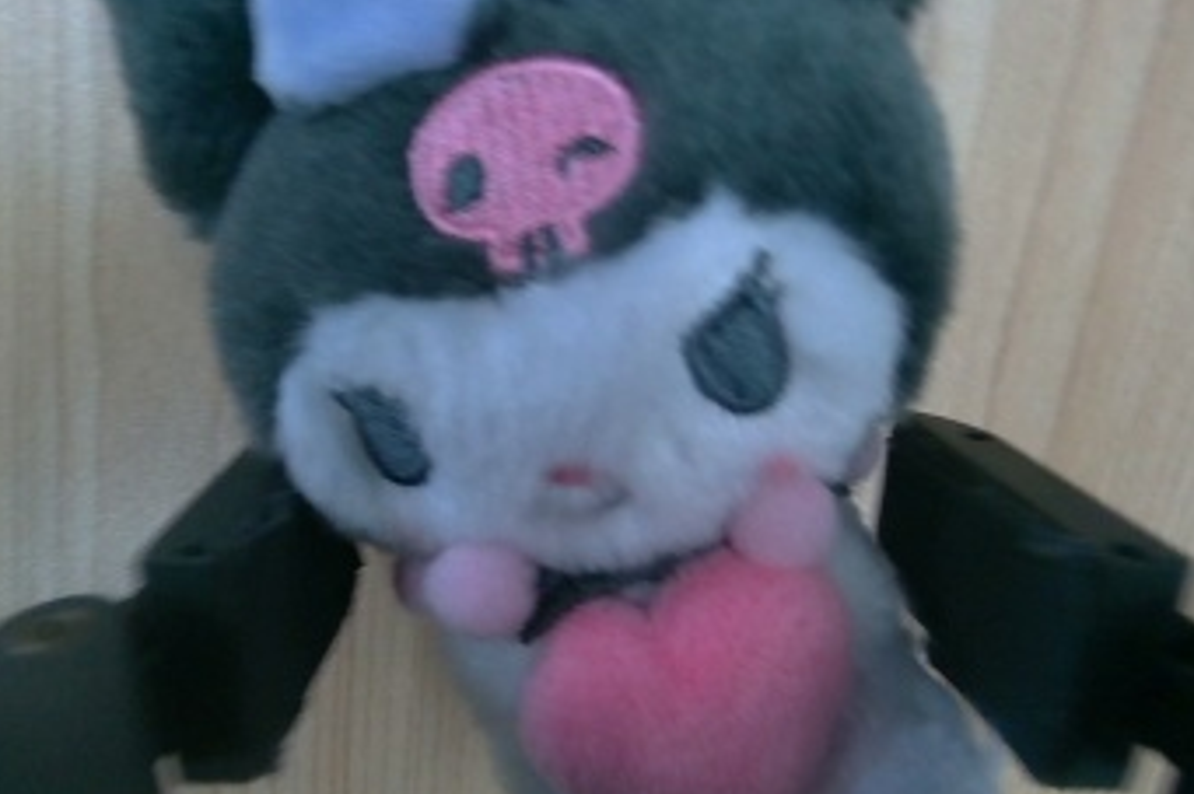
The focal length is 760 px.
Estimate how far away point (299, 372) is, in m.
0.062
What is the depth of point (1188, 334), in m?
0.110
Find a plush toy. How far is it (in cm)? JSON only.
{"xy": [568, 208], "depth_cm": 5.5}
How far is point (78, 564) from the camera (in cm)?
11.6
